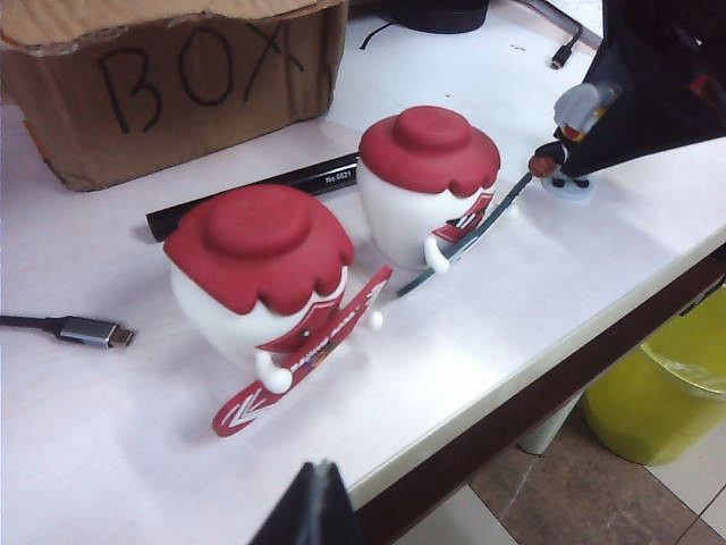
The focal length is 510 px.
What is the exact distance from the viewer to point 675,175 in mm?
342

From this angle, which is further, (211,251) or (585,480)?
(585,480)

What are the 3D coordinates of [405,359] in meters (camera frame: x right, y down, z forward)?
(0.014, 0.038, 0.226)

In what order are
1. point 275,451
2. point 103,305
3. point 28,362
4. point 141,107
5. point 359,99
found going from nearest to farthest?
point 275,451 < point 28,362 < point 103,305 < point 141,107 < point 359,99

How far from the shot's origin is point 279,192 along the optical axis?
18.8 centimetres

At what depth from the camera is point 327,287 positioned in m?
0.18

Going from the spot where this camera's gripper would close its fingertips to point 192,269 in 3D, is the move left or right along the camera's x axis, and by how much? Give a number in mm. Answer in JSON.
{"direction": "left", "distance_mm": 51}

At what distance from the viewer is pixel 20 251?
0.855 feet

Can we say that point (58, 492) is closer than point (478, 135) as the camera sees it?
Yes

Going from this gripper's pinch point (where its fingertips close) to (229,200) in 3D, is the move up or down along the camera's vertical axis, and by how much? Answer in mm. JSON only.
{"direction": "up", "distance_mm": 64}

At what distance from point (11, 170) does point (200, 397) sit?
0.681ft

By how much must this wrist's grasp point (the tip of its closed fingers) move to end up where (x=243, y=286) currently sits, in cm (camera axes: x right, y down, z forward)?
(-3.3, -3.4, 7.3)

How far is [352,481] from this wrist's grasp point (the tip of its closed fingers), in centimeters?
9.9

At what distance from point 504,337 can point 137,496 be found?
0.527 ft

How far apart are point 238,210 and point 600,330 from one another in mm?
193

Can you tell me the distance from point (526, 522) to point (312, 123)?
2.676ft

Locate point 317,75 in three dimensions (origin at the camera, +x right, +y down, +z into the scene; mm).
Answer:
(-37, -134, 348)

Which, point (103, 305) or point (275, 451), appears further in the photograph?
point (103, 305)

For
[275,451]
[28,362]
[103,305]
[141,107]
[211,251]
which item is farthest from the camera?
[141,107]

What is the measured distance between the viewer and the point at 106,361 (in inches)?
8.59

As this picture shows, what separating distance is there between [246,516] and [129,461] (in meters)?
0.05

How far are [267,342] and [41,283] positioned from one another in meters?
0.14

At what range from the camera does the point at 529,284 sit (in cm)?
26.4

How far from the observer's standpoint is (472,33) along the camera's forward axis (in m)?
0.51

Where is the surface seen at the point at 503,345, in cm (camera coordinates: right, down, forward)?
(5.9, 3.3, 23.4)

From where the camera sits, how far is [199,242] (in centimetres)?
17.6

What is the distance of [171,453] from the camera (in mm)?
191
